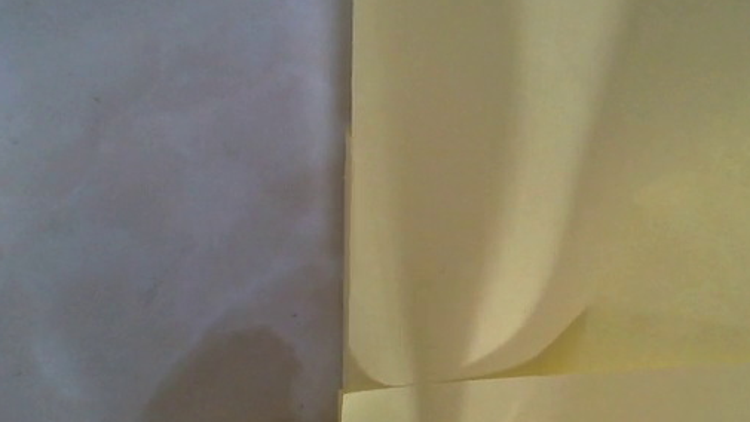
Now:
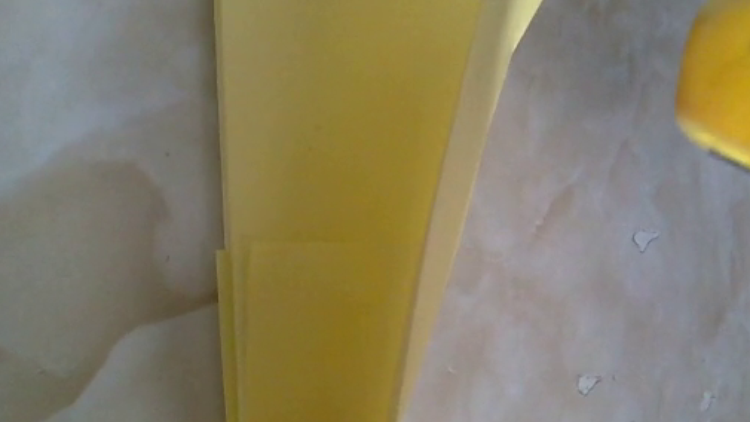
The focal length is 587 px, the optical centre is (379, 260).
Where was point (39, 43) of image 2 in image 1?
[185, 248]
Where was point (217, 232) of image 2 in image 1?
[344, 375]
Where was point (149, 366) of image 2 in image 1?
out of view
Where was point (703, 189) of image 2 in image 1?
out of view
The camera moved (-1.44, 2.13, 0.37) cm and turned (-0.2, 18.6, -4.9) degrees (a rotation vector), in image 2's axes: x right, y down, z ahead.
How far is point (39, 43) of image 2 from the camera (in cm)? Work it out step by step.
Same point in image 1: (185, 248)
Lens distortion: small
With the camera's turn undone = (185, 248) rotated by (0.2, -18.6, 4.9) degrees = (-59, 215)
Disparity in y = 215 - 43 = 172 px
Pixels from centre = 215 - 260 = -45 px
Depth = (focal length * move down - pixels from centre * move ahead) / disparity = (587 * 2.13 - (-45) * 0.37) / 172 = (1250.31 - (-16.65)) / 172 = 1266.96 / 172 = 7.4 cm
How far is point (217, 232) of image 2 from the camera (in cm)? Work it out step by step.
Same point in image 1: (344, 375)
Lens distortion: small
With the camera's turn undone = (344, 375) rotated by (0.2, -18.6, 4.9) degrees = (131, 370)
Disparity in y = 370 - 232 = 138 px
Pixels from centre = 370 - 260 = 110 px
Depth = (focal length * move down - pixels from centre * move ahead) / disparity = (587 * 2.13 - 110 * 0.37) / 138 = (1250.31 - 40.7) / 138 = 1209.61 / 138 = 8.8 cm
